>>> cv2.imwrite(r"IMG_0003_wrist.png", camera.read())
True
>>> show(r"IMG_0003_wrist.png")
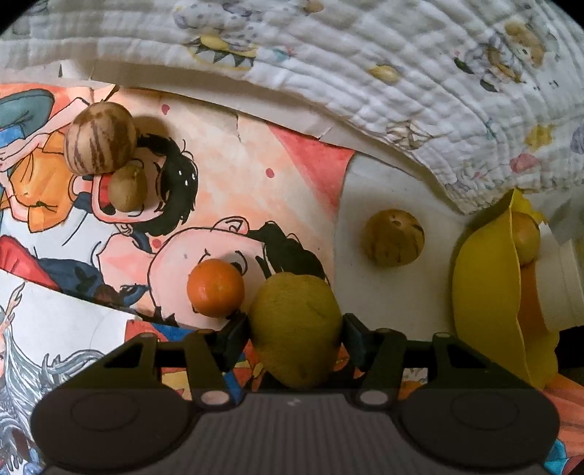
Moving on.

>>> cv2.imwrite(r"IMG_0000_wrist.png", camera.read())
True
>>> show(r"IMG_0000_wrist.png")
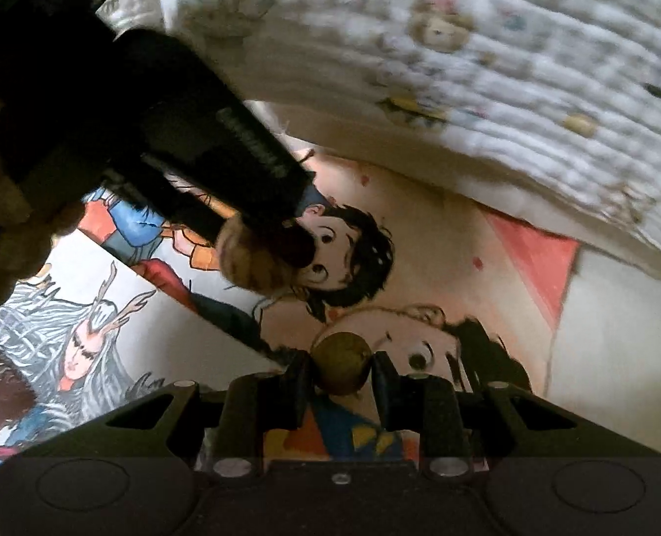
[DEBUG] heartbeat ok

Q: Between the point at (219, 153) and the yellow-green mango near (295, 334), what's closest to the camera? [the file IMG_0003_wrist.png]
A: yellow-green mango near (295, 334)
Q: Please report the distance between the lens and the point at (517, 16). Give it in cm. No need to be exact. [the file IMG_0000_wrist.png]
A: 12
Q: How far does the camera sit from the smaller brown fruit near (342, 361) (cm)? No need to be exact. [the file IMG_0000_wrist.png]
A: 13
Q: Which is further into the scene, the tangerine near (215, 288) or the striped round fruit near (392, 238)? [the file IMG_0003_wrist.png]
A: striped round fruit
